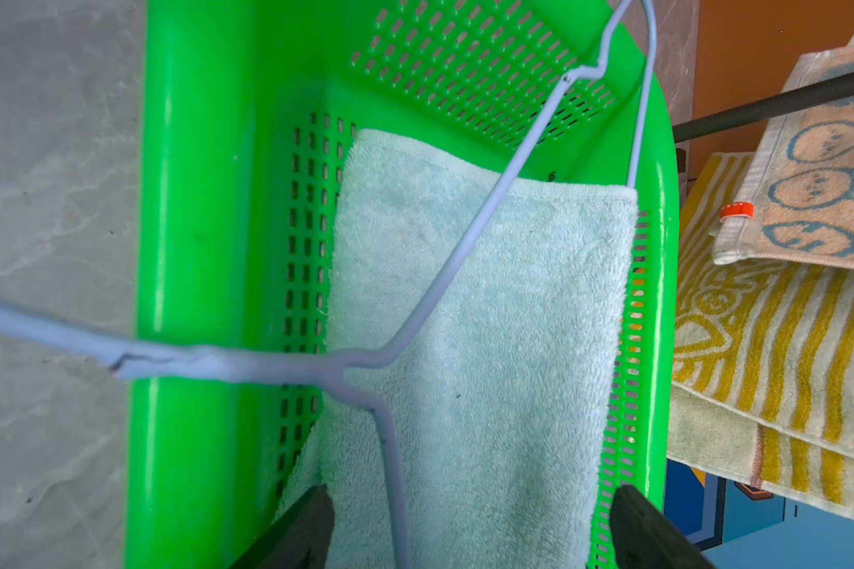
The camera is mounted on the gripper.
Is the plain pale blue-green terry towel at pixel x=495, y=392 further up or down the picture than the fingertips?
up
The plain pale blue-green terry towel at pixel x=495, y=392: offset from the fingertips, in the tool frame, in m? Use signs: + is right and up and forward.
[0.010, -0.028, 0.078]
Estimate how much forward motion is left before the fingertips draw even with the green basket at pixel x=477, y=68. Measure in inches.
5.5
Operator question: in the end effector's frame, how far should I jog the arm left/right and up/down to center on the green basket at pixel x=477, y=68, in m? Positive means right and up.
[0.001, 0.108]
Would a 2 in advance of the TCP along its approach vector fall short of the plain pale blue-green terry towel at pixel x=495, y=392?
yes
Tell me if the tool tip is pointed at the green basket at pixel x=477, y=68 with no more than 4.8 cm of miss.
no
